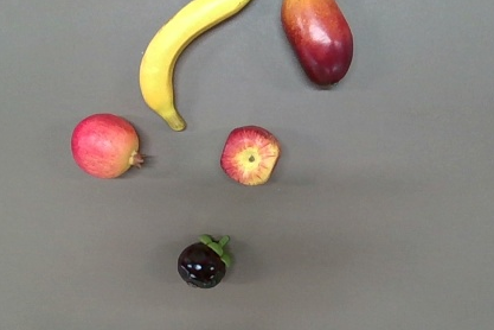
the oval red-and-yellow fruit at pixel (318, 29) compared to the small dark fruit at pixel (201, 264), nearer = oval red-and-yellow fruit
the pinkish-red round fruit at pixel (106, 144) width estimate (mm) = 76
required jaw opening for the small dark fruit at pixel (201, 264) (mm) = 65
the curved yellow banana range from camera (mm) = 515
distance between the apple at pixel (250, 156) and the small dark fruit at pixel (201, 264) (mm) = 149
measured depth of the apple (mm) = 514
